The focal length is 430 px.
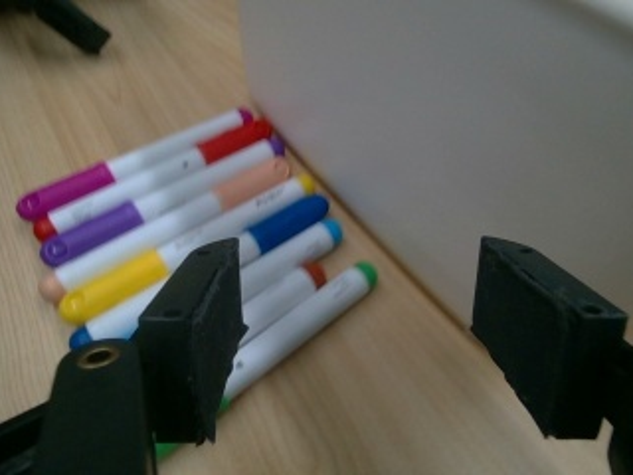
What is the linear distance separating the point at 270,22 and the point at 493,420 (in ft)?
0.669

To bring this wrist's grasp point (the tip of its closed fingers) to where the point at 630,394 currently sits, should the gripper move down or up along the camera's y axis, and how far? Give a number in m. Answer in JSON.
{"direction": "down", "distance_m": 0.017}

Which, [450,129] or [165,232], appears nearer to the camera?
[450,129]

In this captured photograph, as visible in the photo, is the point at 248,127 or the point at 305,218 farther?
the point at 248,127

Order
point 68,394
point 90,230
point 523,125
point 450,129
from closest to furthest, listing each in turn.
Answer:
point 68,394, point 523,125, point 450,129, point 90,230

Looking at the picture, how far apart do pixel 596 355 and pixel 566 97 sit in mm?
65

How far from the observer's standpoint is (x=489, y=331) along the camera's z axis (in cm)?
9.3

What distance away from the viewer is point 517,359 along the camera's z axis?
82mm

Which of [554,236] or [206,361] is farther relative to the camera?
[554,236]

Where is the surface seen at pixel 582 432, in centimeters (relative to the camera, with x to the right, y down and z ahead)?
(4.5, 3.3, 7.2)

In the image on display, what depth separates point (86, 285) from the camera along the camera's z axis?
7.43 inches

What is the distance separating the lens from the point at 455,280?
18.1cm

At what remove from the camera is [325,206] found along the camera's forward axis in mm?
226

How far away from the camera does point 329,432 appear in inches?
6.93

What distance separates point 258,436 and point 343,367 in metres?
0.046

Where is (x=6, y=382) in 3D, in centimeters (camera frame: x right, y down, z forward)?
(-12.8, 6.0, 17.8)

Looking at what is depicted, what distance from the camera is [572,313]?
69 mm

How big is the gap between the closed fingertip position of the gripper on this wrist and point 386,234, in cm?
10.0

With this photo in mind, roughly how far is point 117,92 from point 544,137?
0.268 m

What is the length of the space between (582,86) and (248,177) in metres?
0.165

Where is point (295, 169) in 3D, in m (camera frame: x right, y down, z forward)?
(-0.012, -0.041, 0.258)

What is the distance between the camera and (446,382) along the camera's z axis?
0.625 ft

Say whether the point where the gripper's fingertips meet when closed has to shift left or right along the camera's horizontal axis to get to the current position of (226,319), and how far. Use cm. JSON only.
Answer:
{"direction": "left", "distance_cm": 2.8}

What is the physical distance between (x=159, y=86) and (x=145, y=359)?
0.878 feet

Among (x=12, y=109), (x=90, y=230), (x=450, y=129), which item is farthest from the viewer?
(x=12, y=109)

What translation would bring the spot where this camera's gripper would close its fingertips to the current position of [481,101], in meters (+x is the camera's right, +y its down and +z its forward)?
(0.038, -0.046, 0.011)

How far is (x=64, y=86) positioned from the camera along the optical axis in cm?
28.5
